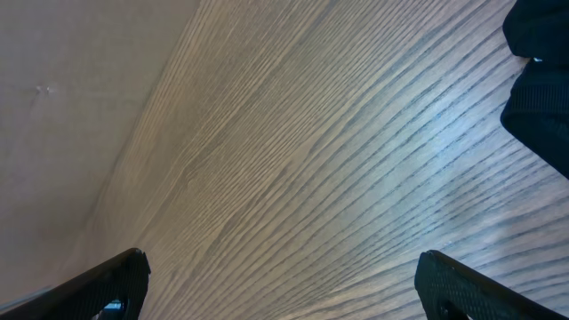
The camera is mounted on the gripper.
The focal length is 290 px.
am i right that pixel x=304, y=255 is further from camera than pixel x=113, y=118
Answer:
No.
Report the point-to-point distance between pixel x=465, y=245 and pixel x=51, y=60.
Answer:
About 458 mm.
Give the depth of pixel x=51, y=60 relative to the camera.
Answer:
About 338 mm.
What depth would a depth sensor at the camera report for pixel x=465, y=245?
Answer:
About 192 mm.
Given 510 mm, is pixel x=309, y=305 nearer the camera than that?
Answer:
Yes.
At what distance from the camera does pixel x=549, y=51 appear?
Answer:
About 155 mm.
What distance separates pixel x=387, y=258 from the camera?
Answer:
About 226 mm.
